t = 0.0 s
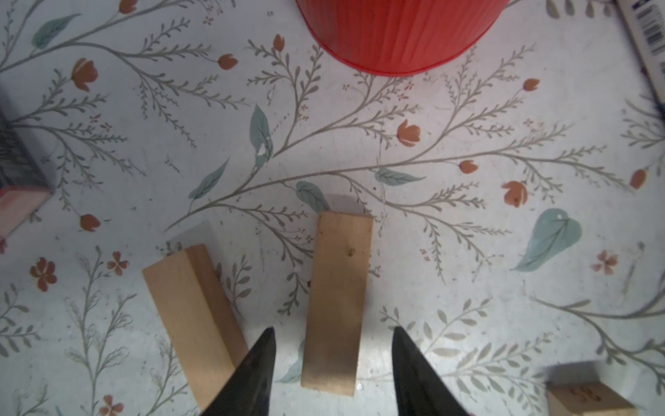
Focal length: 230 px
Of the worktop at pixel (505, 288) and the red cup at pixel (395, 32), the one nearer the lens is the red cup.
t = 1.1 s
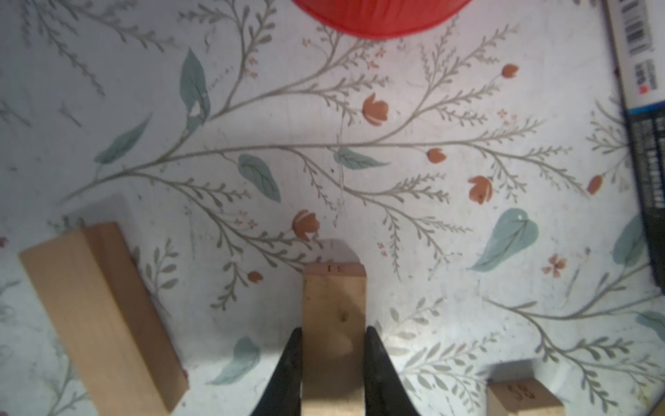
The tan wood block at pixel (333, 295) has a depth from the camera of 3.5 inches.
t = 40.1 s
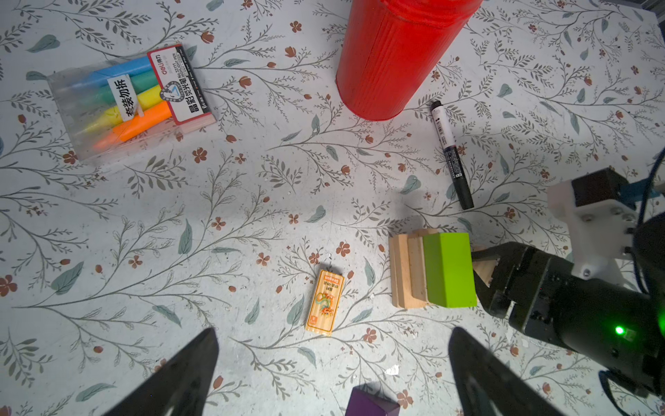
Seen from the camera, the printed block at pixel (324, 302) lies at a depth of 10.0 inches.
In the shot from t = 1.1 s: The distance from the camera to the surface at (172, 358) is 4.0 inches.
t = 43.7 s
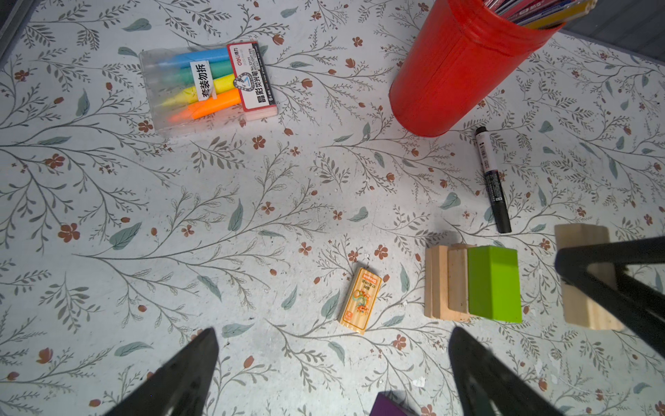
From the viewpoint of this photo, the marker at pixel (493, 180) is 12.7 inches away.
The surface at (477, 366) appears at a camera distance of 3.0 inches.
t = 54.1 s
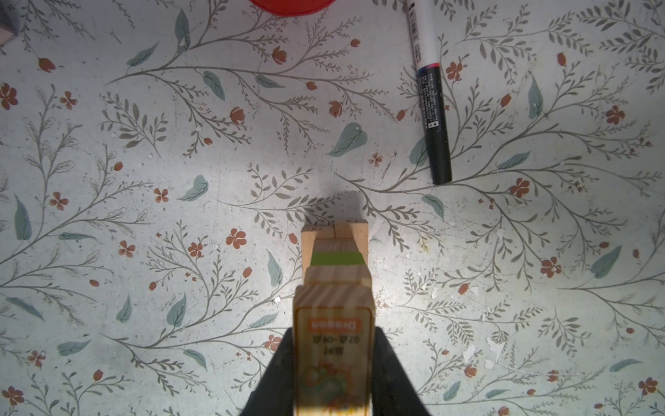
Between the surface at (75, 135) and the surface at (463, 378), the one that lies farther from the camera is the surface at (463, 378).
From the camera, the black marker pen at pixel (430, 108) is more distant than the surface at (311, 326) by 3.7 inches.
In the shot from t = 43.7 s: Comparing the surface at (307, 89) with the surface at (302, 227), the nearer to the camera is the surface at (302, 227).
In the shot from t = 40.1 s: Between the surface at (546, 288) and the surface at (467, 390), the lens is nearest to the surface at (467, 390).
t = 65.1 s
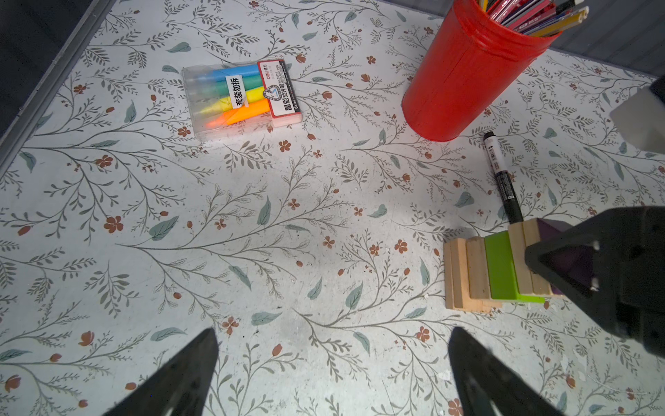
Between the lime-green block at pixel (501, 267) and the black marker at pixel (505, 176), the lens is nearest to the lime-green block.
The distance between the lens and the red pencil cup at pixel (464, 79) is 10.5 inches.
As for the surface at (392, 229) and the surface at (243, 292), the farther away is the surface at (392, 229).
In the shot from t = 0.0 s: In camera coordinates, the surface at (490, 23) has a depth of 4.0 inches.
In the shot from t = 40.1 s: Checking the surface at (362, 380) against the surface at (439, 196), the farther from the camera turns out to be the surface at (439, 196).
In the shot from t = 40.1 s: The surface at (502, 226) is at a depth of 12.7 inches.
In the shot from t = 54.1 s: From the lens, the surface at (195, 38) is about 6.9 inches away.
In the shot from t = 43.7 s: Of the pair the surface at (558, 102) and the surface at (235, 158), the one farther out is the surface at (558, 102).
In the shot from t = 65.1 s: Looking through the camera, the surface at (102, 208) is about 10.2 inches away.
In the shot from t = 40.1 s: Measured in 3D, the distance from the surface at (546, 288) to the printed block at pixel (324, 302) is 7.7 inches.
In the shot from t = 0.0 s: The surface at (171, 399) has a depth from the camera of 5.0 inches.
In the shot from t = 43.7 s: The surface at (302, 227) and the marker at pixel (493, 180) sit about 10.6 inches from each other.
